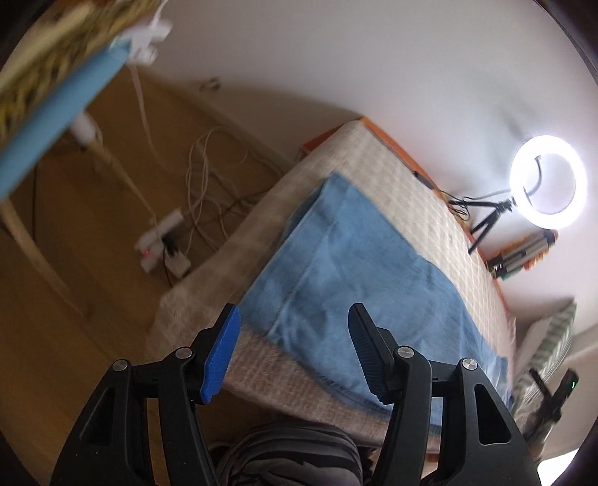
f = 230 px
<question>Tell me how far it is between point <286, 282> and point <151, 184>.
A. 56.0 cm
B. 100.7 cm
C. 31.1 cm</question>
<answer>A.</answer>
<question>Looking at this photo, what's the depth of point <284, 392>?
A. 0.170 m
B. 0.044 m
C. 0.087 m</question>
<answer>A.</answer>
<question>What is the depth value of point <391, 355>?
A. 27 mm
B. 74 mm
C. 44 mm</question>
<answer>B.</answer>
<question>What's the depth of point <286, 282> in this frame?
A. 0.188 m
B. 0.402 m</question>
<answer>A.</answer>
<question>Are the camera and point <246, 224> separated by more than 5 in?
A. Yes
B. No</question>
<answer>A.</answer>
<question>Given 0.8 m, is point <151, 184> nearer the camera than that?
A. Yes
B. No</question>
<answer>A.</answer>
